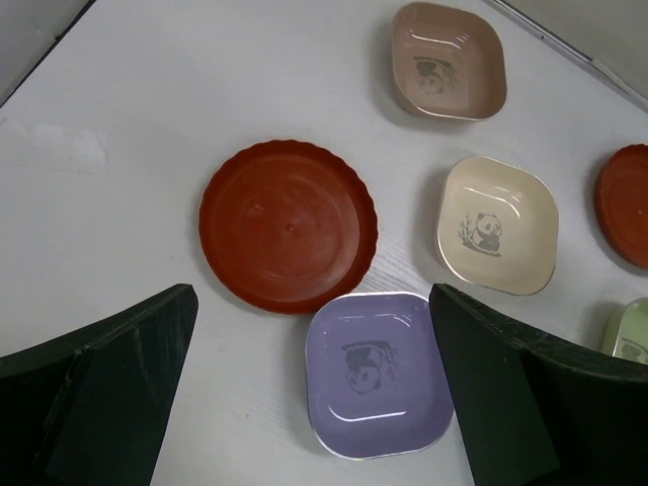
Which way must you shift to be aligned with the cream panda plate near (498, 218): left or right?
Right
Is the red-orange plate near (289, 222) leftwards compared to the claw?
Yes
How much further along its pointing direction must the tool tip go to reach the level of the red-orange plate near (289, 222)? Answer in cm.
About 19cm
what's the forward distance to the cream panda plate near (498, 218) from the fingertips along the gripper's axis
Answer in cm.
About 23cm
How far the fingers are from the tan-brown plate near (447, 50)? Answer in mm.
About 447mm
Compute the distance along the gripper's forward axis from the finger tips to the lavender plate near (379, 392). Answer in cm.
About 5cm
